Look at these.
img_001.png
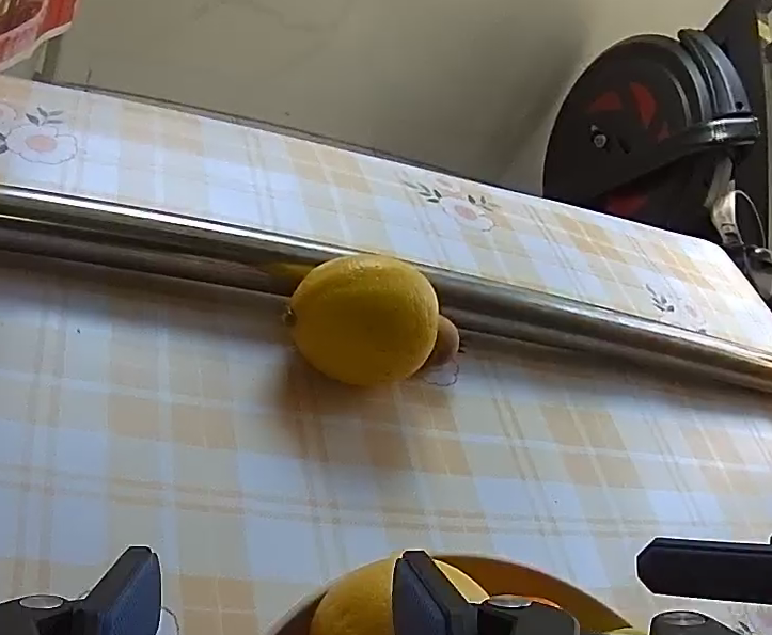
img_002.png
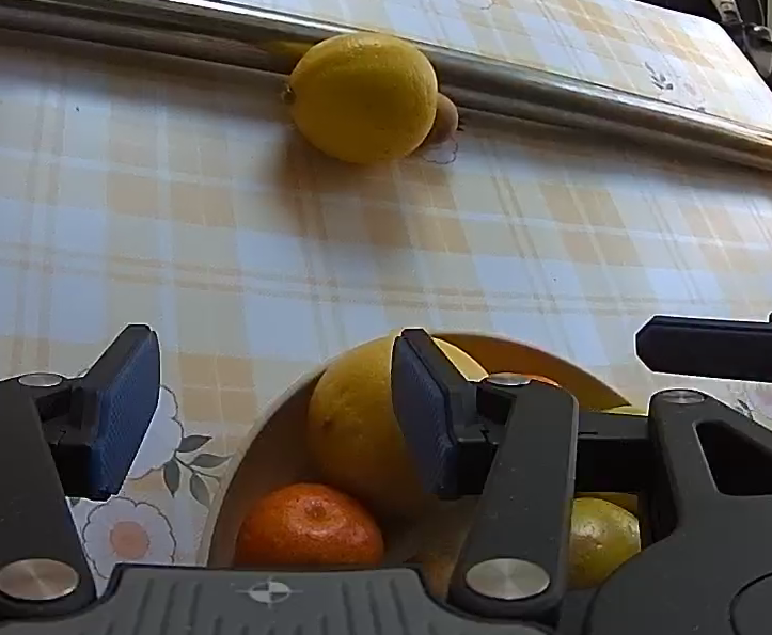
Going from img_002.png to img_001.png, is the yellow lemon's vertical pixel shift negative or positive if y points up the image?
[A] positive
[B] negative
[B]

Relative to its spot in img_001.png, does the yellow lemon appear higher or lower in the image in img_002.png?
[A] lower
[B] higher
[B]

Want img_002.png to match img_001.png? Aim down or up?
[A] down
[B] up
[B]

